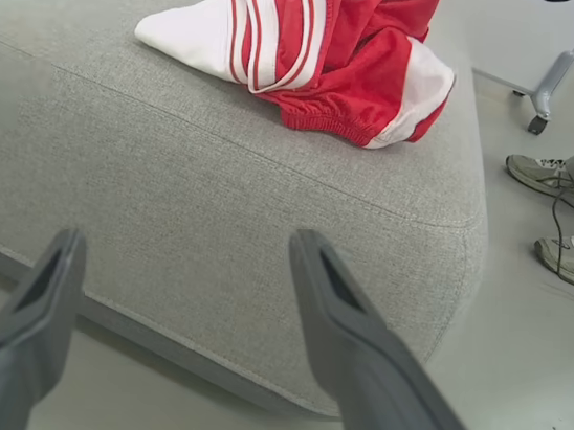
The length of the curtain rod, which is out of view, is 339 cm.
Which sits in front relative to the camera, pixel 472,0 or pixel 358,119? Of pixel 472,0 and pixel 358,119, nearest the camera position is pixel 358,119.
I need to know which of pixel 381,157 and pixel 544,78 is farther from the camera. In terms of distance to the camera, between pixel 381,157 and pixel 544,78 the larger belongs to pixel 544,78.
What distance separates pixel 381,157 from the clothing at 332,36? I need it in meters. A straight line from pixel 381,157 to the clothing at 332,36 would be 0.107 meters long.
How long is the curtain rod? The curtain rod is 339 cm long.
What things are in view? In view are a red and white garment, a grey upholstered seat, two gripper fingers, a pair of shoes, a dark cable and a caster wheel on a metal leg.
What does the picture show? A red and white piece of clothing lies on a grey upholstered seat, with two gripper fingers in the foreground.
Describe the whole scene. A grey fabric seat fills most of the view, with a crumpled red and white garment near its top edge. Two dark grey gripper fingers reach in from the bottom. On the right, a pair of shoes and a caster wheel are visible on a pale floor.
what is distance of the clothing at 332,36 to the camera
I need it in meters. Looking through the camera, the clothing at 332,36 is about 0.418 meters away.
